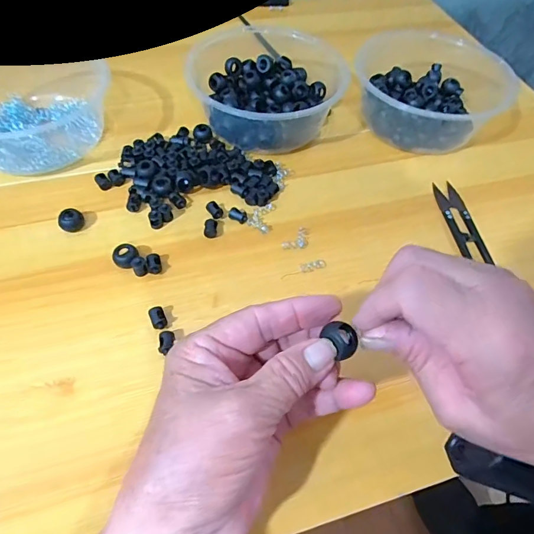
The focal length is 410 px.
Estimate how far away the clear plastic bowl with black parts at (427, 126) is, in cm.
40.6
